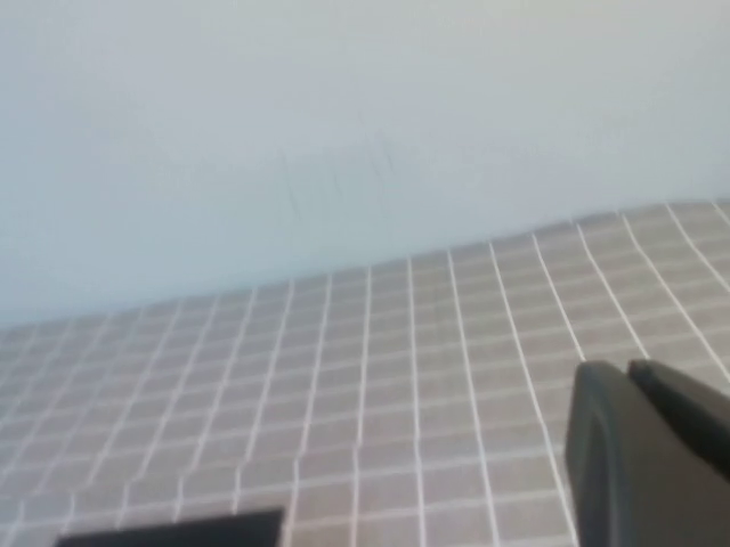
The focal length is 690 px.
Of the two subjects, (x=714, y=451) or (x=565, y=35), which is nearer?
(x=714, y=451)

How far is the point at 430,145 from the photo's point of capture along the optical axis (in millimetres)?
765

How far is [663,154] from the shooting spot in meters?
0.761

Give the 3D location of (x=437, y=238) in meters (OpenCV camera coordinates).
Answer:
(0.090, -0.060, 0.831)

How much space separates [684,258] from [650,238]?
2.23 inches

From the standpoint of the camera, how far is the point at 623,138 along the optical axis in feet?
2.471

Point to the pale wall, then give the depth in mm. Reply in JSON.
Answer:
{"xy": [342, 137], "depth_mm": 765}

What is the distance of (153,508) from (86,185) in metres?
0.425

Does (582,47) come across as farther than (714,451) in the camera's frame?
Yes

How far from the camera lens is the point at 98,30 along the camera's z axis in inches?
28.35

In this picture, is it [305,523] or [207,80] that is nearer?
[305,523]

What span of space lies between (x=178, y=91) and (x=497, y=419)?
482 millimetres

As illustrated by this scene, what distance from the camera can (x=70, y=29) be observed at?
721 millimetres

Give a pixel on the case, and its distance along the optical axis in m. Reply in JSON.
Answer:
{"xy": [171, 529], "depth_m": 0.480}

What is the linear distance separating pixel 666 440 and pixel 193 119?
29.38 inches

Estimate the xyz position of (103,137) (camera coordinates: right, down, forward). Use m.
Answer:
(-0.292, -0.170, 0.785)

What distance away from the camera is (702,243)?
71.2cm

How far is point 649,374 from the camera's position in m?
0.108

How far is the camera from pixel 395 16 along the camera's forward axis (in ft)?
2.274
